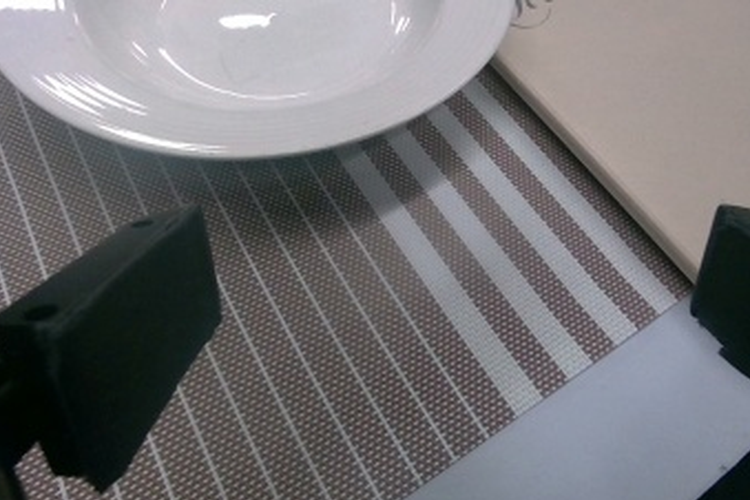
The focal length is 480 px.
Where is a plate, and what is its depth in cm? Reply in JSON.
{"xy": [242, 67], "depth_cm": 20.7}
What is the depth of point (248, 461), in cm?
14.6
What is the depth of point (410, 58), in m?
0.196
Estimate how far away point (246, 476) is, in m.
0.144
